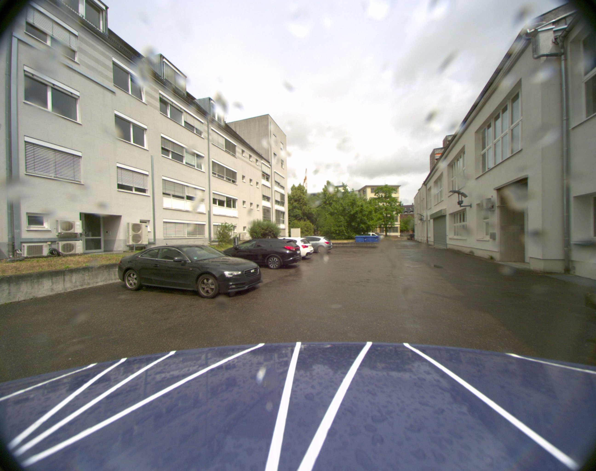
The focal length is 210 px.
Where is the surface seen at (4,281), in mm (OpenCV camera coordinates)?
(-7510, 1099, 5327)

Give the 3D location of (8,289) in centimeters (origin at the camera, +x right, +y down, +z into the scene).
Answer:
(-706, 126, 508)

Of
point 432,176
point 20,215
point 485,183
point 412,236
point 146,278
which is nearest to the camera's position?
point 146,278

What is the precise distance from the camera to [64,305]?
5.41m

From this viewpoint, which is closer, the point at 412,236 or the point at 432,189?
the point at 432,189

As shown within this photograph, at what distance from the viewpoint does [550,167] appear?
6.95m

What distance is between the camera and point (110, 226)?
12653mm

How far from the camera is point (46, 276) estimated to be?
19.0 ft

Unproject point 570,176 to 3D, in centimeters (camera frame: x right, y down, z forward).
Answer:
(864, -196, 667)

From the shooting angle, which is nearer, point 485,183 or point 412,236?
point 485,183

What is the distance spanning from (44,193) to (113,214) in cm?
274

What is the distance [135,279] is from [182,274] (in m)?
1.76

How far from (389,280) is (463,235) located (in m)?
13.1

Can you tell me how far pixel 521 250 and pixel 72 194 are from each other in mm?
21494

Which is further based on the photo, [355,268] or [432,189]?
[432,189]

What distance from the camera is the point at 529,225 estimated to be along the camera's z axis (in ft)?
25.3

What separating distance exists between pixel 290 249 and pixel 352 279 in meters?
3.49

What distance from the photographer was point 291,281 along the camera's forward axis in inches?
316

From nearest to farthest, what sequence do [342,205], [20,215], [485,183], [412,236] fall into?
[20,215], [485,183], [342,205], [412,236]

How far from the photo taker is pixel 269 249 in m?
10.0

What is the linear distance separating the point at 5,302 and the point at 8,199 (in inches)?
254

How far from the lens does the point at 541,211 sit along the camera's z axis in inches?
280

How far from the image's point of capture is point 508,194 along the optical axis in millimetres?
9689
